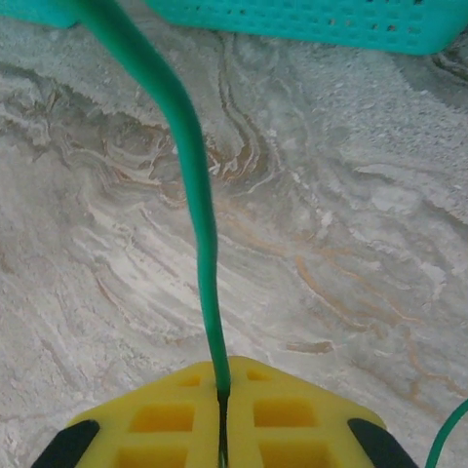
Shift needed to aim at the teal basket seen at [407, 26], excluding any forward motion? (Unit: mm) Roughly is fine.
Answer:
92 millimeters right and 85 millimeters up
